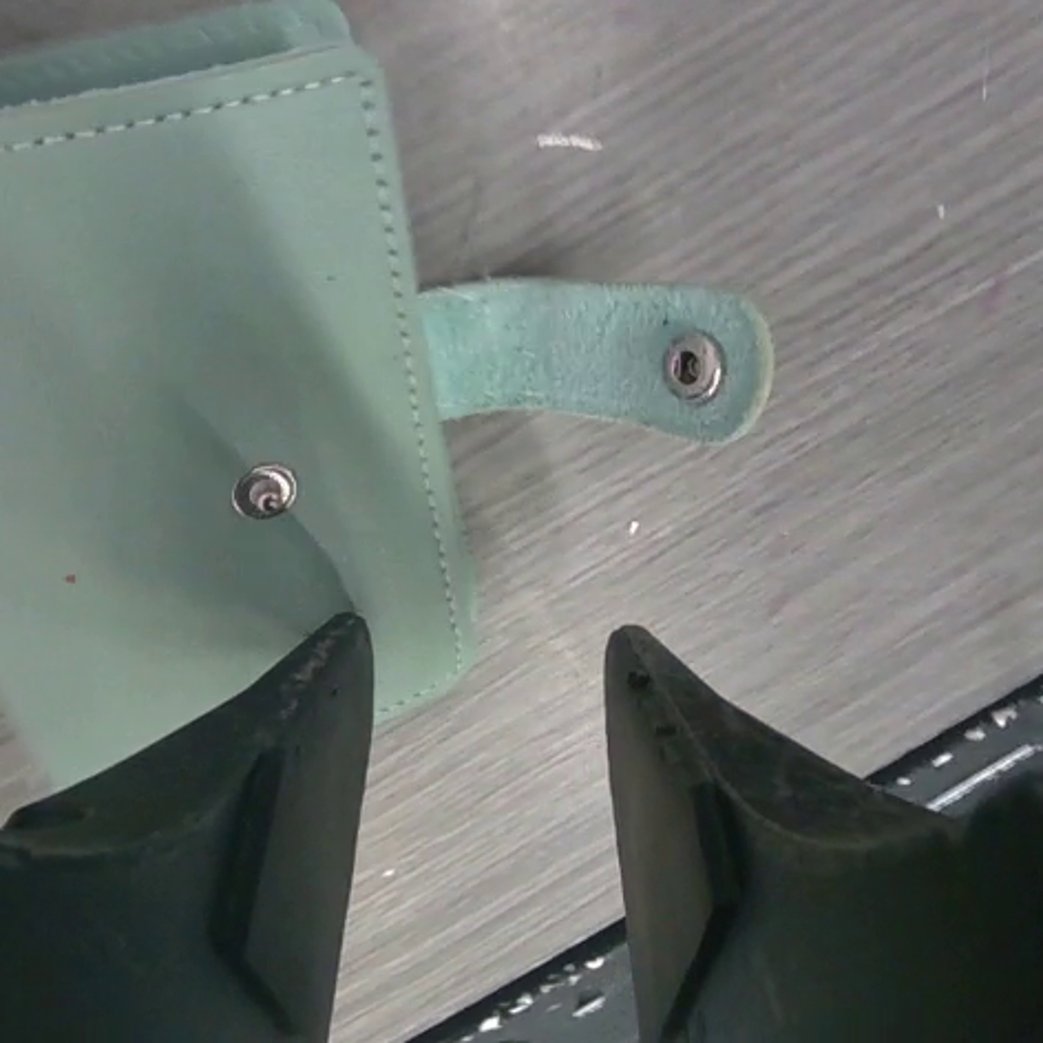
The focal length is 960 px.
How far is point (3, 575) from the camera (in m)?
0.12
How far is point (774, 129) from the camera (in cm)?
14.8
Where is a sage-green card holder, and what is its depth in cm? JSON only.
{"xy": [74, 235], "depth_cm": 10.3}
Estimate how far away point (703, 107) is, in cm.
14.2
